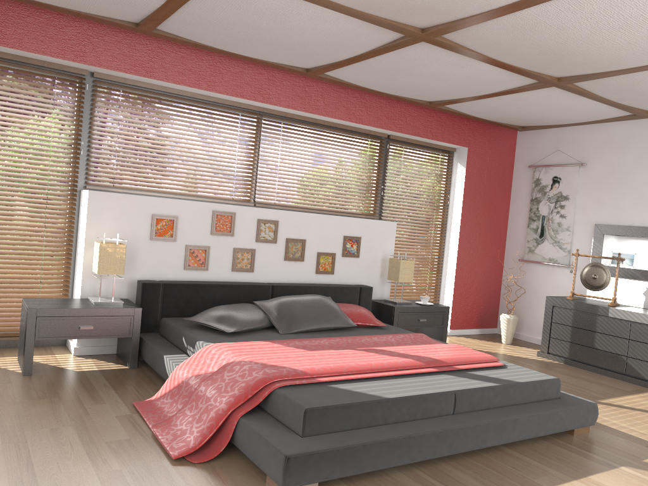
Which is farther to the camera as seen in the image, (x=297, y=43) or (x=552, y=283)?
(x=552, y=283)

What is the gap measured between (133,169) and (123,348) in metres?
1.42

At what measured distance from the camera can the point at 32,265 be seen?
4182 mm

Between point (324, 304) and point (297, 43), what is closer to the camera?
point (297, 43)

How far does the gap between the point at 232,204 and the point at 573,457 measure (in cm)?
328

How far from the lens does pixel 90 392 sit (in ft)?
10.9

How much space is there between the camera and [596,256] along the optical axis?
5.38 metres

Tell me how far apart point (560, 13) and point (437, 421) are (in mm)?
2238

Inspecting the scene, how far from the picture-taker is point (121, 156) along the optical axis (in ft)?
14.4

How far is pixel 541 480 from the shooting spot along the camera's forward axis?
266 centimetres

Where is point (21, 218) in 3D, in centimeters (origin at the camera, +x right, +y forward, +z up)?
(-220, 407, 18)

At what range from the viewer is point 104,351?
416 centimetres

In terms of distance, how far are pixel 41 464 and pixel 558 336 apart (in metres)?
4.61

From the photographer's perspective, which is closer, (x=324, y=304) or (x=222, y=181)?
(x=324, y=304)

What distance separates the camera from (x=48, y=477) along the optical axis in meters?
2.26

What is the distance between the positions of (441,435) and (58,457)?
1.73 meters

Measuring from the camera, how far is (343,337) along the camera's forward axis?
3853 mm

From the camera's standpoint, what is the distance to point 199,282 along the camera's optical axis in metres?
4.38

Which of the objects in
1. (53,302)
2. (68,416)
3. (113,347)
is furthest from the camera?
(113,347)

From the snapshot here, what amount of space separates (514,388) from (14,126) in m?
3.77

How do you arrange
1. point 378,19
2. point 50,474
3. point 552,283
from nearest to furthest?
1. point 50,474
2. point 378,19
3. point 552,283

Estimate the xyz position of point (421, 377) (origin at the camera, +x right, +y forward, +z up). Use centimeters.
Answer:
(55, 315, -75)

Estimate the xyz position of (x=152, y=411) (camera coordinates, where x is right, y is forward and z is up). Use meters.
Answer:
(-0.93, 3.03, -0.91)
